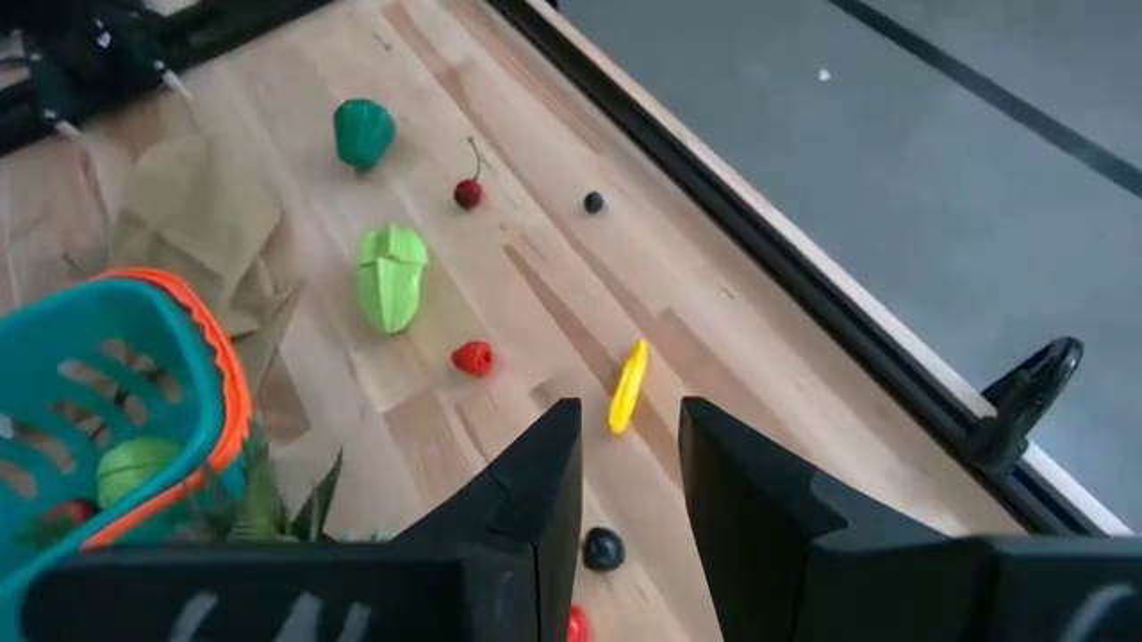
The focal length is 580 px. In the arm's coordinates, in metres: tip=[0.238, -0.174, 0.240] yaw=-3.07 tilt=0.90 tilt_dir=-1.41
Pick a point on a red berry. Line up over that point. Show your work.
Red berry: at (470, 193)
Going straight down, the gripper lands at: (651, 580)
Offset right in the picture ≈ -0.125 m
Offset up in the picture ≈ 0.280 m
Picture right, in the arm's axes = (cos(yaw), sin(yaw)) = (cos(-3.07), sin(-3.07)) = (-0.997, -0.072)
Picture up, in the arm's axes = (-sin(yaw), cos(yaw)) = (0.072, -0.997)
Move = offset right · picture right + offset up · picture up = -0.125 · (-0.997, -0.072) + 0.280 · (0.072, -0.997) = (0.145, -0.270) m
New position = tip + move = (0.238, -0.174) + (0.145, -0.270) = (0.383, -0.444) m
Distance to move = √(0.145² + (-0.270)²) = 0.306 m
Already lined up (within 0.02 m)? 0.306 ≥ 0.02, so no
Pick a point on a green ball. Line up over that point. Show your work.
Green ball: at (132, 462)
Going straight down, the gripper lands at: (651, 580)
Offset right in the picture ≈ -0.305 m
Offset up in the picture ≈ 0.062 m
Picture right, in the arm's axes = (cos(yaw), sin(yaw)) = (cos(-3.07), sin(-3.07)) = (-0.997, -0.072)
Picture up, in the arm's axes = (-sin(yaw), cos(yaw)) = (0.072, -0.997)
Move = offset right · picture right + offset up · picture up = -0.305 · (-0.997, -0.072) + 0.062 · (0.072, -0.997) = (0.309, -0.040) m
New position = tip + move = (0.238, -0.174) + (0.309, -0.040) = (0.547, -0.214) m
Distance to move = √(0.309² + (-0.040)²) = 0.312 m
Already lined up (within 0.02 m)? 0.312 ≥ 0.02, so no
